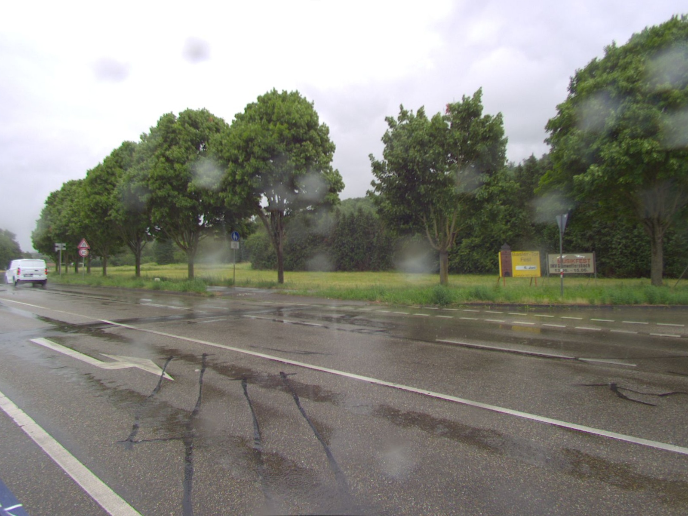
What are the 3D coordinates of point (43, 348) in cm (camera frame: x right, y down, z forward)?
(-520, 153, 714)

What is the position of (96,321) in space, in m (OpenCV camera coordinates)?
(-6.25, 1.57, 10.51)

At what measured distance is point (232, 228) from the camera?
29.4m

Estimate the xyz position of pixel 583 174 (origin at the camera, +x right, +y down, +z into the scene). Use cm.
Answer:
(1107, -377, 2062)

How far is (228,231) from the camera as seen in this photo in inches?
1187

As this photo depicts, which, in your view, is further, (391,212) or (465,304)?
(391,212)

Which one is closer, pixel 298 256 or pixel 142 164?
pixel 142 164

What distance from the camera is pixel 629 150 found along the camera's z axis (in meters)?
17.7

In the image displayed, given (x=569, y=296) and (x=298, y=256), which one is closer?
(x=569, y=296)

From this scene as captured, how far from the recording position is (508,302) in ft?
49.5

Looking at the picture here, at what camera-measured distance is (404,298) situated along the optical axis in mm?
16445

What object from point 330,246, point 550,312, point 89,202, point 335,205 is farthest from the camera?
point 330,246

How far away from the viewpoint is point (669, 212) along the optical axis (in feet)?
71.1

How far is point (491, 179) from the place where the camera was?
19938mm

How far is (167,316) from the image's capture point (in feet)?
39.8

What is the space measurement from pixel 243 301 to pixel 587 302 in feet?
41.9

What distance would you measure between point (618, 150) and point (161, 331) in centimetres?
1823

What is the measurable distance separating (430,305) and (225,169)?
13809 millimetres

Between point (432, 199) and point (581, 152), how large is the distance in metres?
6.81

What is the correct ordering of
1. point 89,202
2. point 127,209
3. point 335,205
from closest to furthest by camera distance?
point 335,205, point 127,209, point 89,202

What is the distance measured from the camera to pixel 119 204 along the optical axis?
1316 inches

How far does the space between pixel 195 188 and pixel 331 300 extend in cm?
1146

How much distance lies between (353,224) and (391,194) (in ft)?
128
